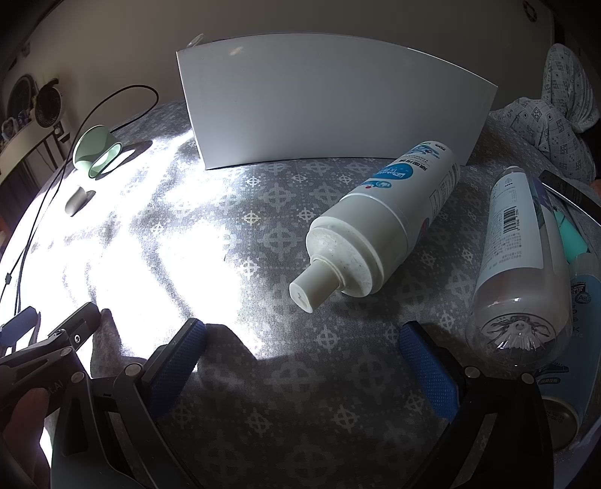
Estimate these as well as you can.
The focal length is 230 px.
Input: More than 8 inches between the camera and the surface at (x=360, y=366)? Yes or no?
Output: No.
Input: More than 9 inches between the camera and the surface at (x=421, y=182)? Yes or no?
Output: No.
Input: More than 15 inches between the camera and the surface at (x=123, y=230)? Yes or no?
Output: No.
Input: More than 2 inches between the camera and the surface at (x=128, y=348)? Yes or no?
Output: Yes.
Input: More than 2 inches between the camera and the surface at (x=412, y=409)? Yes or no?
Output: Yes.
Input: More than 10 inches between the camera and the surface at (x=261, y=231)? Yes or no?
Output: No.
Input: The surface at (x=403, y=136) is less than 3 inches from camera, true? Yes or no?
Output: No.
